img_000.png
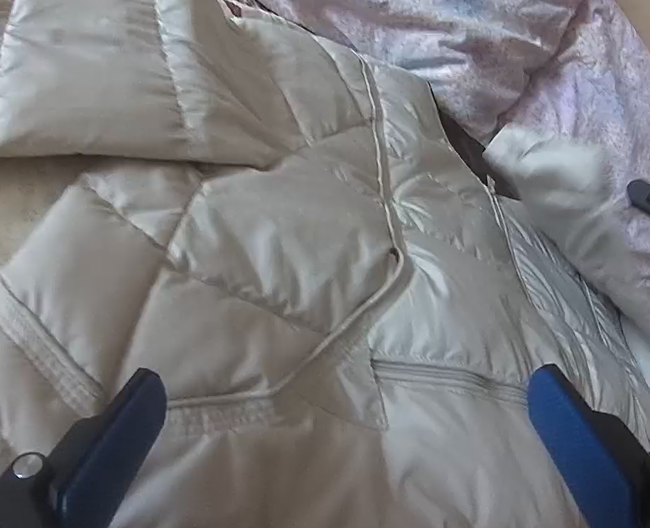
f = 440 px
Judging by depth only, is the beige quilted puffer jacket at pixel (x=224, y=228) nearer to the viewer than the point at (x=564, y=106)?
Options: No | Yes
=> Yes
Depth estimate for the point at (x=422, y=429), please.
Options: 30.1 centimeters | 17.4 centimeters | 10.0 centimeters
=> 17.4 centimeters
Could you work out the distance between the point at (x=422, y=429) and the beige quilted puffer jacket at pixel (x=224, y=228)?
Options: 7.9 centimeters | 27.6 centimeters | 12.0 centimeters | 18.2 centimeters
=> 12.0 centimeters
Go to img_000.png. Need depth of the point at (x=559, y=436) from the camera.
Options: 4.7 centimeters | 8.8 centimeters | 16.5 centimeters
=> 8.8 centimeters
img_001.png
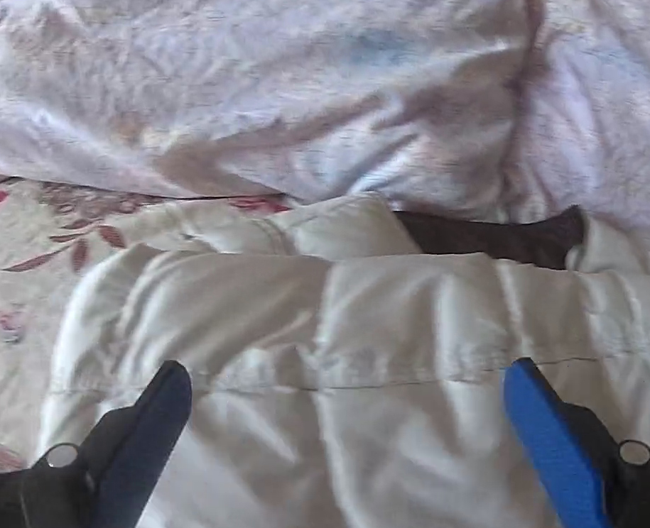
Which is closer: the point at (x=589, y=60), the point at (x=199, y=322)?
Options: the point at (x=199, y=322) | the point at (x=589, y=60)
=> the point at (x=199, y=322)
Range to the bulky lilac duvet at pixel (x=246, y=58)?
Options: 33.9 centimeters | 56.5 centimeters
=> 33.9 centimeters
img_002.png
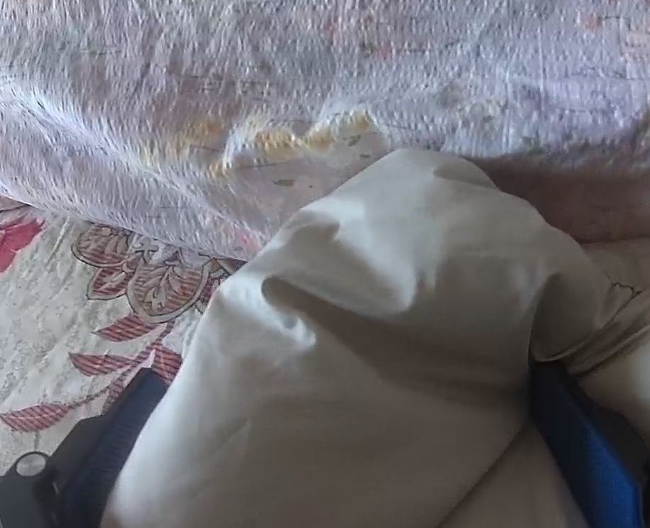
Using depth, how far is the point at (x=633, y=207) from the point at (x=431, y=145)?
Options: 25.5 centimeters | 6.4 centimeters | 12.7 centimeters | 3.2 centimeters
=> 6.4 centimeters
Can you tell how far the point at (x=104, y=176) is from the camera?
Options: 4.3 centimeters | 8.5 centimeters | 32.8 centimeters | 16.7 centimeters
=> 16.7 centimeters
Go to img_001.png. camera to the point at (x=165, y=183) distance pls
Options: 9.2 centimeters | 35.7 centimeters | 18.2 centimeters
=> 35.7 centimeters
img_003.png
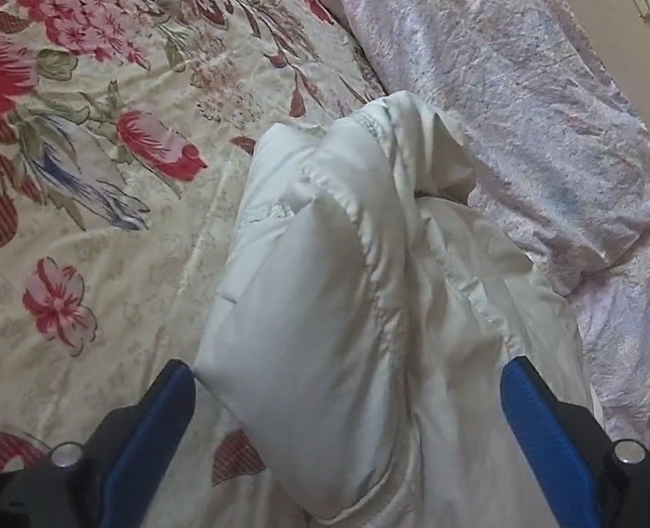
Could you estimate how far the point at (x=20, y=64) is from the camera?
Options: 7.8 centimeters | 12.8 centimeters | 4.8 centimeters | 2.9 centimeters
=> 12.8 centimeters
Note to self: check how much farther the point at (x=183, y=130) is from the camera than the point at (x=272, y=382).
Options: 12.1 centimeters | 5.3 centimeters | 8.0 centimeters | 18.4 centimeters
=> 8.0 centimeters
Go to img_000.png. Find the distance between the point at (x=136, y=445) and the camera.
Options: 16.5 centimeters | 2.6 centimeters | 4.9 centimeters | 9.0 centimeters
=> 9.0 centimeters
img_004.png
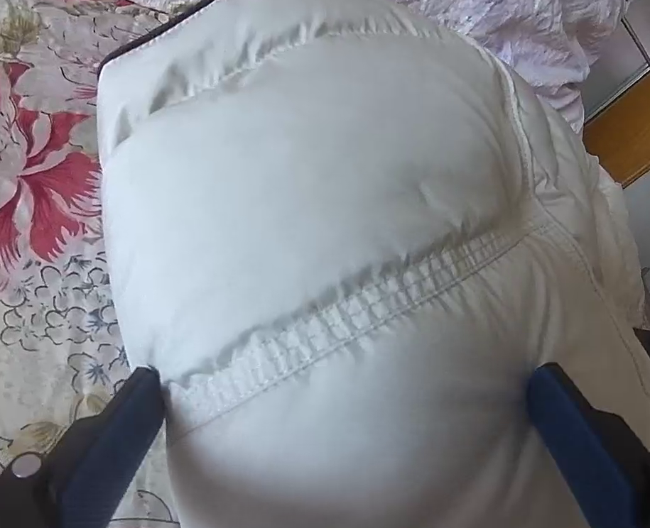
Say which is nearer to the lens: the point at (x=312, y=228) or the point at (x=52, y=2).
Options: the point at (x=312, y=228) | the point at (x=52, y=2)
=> the point at (x=312, y=228)
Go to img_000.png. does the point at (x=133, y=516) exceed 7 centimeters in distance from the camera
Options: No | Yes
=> Yes
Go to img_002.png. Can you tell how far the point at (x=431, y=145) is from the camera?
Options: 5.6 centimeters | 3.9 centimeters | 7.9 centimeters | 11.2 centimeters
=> 11.2 centimeters
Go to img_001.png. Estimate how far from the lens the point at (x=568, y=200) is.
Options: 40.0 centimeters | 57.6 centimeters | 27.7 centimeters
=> 40.0 centimeters
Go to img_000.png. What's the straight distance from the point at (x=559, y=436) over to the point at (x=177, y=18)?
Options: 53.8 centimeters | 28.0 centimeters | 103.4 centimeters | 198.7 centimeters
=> 28.0 centimeters
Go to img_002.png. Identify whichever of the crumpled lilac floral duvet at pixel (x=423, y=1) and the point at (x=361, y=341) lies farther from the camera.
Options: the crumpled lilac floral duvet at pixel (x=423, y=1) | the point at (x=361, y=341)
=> the crumpled lilac floral duvet at pixel (x=423, y=1)
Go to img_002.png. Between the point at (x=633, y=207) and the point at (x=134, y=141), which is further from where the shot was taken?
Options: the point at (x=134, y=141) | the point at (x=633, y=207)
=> the point at (x=134, y=141)
